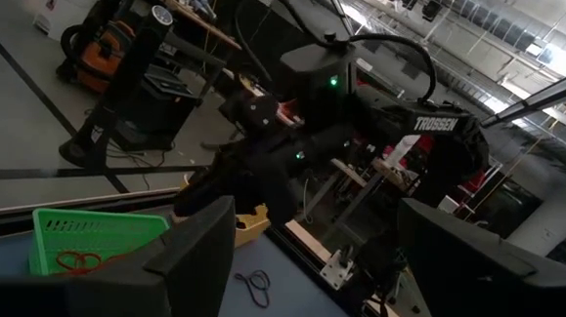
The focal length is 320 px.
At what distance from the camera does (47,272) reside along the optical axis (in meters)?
0.29

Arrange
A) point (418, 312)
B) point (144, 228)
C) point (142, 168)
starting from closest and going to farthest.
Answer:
point (144, 228) → point (142, 168) → point (418, 312)

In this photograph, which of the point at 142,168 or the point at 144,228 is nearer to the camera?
the point at 144,228

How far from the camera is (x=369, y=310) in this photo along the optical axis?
0.67m

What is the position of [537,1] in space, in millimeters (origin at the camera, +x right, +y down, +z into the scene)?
(2164, -1339, 2608)

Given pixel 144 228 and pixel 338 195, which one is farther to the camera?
pixel 338 195

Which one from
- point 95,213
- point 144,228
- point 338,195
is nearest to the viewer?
point 95,213

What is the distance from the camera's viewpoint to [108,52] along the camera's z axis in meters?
2.59

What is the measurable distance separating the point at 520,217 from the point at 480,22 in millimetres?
2665

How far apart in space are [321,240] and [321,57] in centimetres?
274.0

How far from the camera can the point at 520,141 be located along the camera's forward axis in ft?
13.31

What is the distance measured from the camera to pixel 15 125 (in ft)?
6.03

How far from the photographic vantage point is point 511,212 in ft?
13.37

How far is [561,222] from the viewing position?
392.4 centimetres

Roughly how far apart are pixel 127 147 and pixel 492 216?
441.0cm

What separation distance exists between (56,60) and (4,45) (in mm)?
361

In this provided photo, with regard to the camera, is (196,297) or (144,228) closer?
(196,297)

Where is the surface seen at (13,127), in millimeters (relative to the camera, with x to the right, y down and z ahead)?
(-1531, -177, 1819)

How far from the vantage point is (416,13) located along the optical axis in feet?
12.20

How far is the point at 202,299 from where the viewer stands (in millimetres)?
78

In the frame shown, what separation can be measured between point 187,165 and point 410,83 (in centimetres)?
322.9

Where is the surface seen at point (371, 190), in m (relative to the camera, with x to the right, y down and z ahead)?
(0.734, 0.266, 2.587)

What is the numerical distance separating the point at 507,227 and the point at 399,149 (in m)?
2.75
